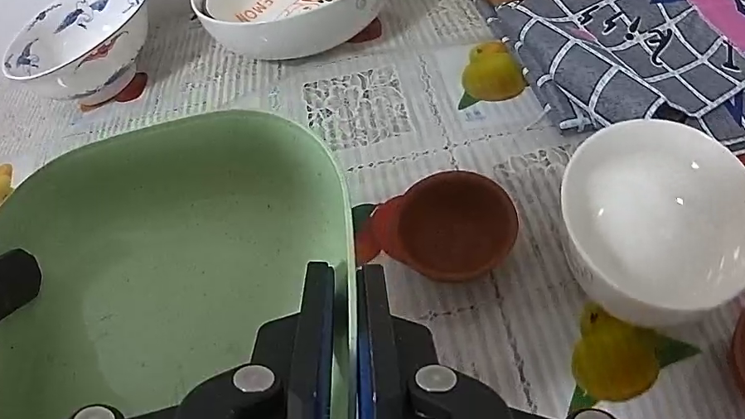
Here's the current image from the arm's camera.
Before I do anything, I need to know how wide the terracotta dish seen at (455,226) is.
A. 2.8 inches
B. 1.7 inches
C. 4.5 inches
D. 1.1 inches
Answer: A.
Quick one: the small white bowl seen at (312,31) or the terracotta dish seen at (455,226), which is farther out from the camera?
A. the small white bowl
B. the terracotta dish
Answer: A.
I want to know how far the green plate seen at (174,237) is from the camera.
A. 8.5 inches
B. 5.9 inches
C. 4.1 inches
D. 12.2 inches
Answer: B.
